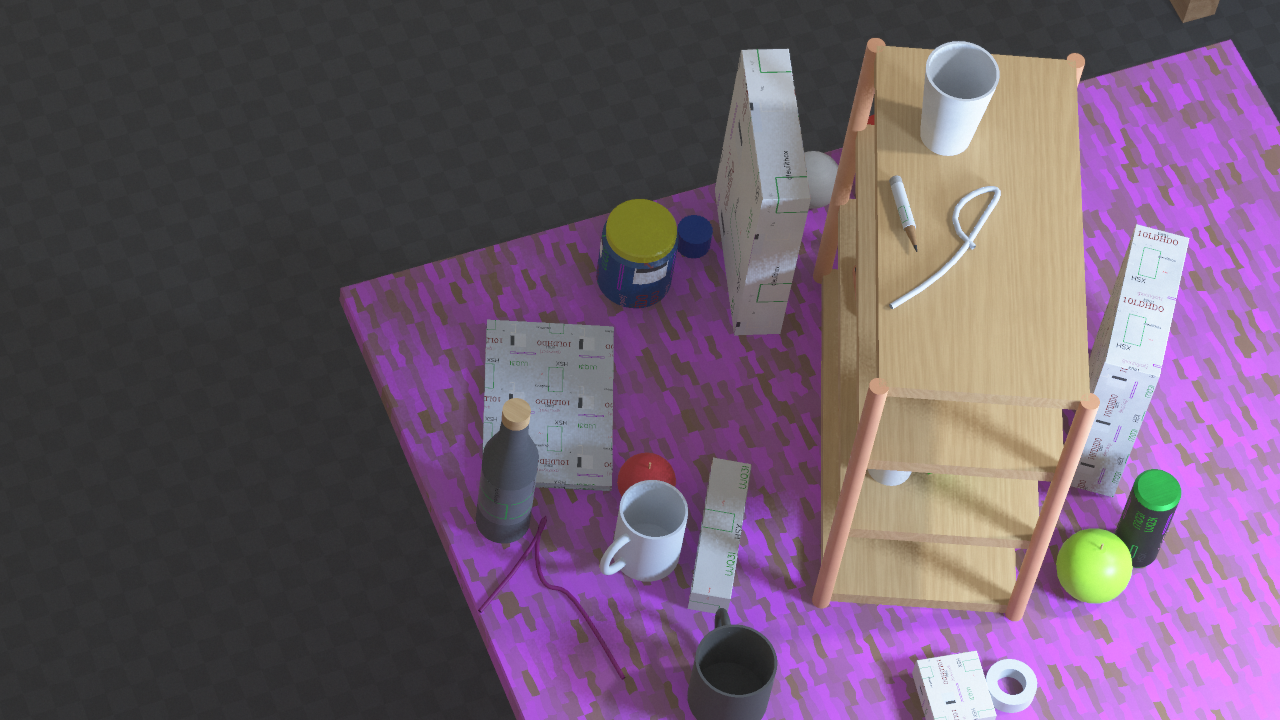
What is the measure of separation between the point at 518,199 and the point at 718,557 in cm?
116.9

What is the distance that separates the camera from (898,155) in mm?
4101

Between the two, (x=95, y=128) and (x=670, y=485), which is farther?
(x=95, y=128)

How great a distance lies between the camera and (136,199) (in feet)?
17.36

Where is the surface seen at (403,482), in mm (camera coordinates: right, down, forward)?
(-306, 158, 5095)

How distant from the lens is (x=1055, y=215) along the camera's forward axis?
407.8 cm

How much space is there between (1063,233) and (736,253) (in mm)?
509

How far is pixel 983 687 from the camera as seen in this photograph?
13.927 feet

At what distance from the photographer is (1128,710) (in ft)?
14.05

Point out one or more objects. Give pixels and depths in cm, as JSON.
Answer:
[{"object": "box", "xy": [762, 191], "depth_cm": 427.1}, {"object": "bottle", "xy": [508, 477], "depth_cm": 420.3}]

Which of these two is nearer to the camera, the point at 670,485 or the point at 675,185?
the point at 670,485

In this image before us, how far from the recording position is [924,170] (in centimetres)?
409.4

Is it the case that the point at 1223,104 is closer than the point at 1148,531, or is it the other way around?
the point at 1148,531

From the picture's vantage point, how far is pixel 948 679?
424.6 centimetres

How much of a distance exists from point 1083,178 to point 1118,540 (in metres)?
0.54

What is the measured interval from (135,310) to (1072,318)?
1.62 m

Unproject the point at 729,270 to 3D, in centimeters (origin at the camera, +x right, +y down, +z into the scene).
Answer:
(10.2, -10.2, 451.2)

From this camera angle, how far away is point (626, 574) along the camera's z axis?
4.31 meters
